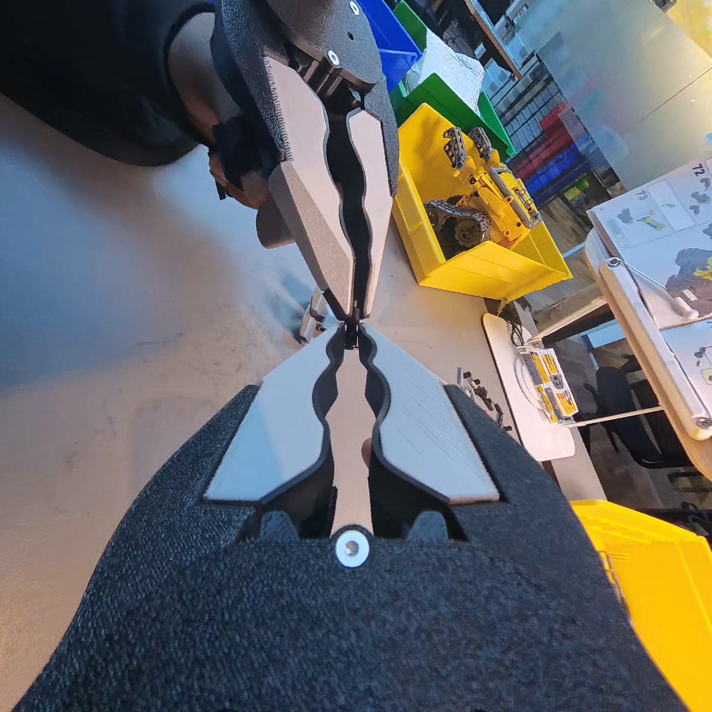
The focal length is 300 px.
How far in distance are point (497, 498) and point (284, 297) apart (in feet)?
0.752

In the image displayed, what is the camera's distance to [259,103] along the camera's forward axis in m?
0.109

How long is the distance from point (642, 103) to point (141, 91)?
5107 mm

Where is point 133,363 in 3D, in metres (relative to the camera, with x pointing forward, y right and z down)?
(0.174, -0.130, 0.005)

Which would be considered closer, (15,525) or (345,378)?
(15,525)

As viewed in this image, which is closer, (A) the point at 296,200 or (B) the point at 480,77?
(A) the point at 296,200

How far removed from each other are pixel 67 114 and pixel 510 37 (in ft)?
22.838

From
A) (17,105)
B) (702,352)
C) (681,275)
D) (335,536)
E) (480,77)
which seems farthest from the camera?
(480,77)

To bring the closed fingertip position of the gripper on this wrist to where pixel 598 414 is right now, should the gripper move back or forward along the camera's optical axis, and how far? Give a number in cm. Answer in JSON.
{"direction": "forward", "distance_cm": 158.7}

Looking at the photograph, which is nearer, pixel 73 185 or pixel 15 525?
pixel 15 525

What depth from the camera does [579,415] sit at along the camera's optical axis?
1.792m

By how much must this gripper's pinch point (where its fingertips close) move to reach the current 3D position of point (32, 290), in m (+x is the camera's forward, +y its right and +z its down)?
(0.007, -0.173, -0.021)

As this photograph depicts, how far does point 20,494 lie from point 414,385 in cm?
17.7

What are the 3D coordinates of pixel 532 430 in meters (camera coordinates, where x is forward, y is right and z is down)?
(0.417, 0.247, 0.104)

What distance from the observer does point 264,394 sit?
91mm

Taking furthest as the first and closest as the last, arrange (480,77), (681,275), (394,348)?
(480,77) > (681,275) > (394,348)

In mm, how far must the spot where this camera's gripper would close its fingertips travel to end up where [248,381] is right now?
101

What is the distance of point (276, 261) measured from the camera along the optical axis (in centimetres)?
26.7

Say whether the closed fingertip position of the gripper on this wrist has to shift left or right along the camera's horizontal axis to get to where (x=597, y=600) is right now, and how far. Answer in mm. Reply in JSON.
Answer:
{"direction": "right", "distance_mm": 39}

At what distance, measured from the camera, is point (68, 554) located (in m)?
0.132

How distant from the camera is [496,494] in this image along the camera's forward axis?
0.212 feet

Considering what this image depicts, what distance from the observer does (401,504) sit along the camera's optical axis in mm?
72

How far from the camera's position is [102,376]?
164mm

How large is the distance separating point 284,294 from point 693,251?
43.6cm

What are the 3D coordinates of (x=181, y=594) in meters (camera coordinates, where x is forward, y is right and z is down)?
(0.046, -0.027, 0.037)

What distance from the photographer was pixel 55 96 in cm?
19.0

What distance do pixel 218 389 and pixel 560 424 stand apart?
1.569ft
